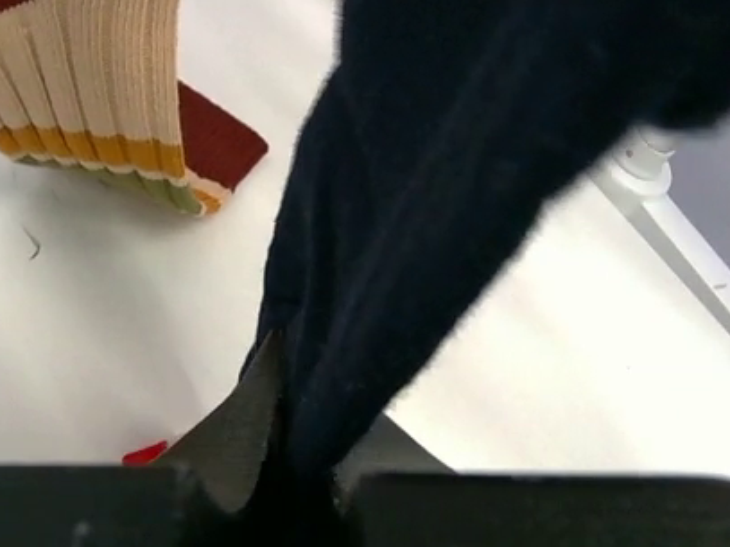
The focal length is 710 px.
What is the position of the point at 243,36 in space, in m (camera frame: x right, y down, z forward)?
(-0.064, -0.124, 0.364)

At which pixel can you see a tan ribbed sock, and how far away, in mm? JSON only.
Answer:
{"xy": [69, 6], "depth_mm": 177}

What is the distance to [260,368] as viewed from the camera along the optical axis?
121mm

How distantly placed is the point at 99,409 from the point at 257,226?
0.105 meters

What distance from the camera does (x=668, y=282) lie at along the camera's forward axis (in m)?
0.397

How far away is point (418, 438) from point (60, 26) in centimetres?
19.6

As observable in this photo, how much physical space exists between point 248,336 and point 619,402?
17.8cm

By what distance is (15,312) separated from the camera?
242mm

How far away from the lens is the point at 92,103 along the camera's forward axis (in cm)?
20.3

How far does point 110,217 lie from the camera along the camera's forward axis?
0.910 ft

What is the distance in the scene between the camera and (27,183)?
271 mm

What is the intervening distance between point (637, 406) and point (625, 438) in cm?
2.1

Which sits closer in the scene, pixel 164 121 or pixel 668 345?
pixel 164 121

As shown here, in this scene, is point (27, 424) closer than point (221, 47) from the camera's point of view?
Yes

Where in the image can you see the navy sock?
(454, 140)

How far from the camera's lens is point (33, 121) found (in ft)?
0.692

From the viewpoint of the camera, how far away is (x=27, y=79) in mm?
196

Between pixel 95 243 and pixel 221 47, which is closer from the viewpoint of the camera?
pixel 95 243

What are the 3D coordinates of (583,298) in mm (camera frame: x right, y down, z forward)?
(110, 13, 363)
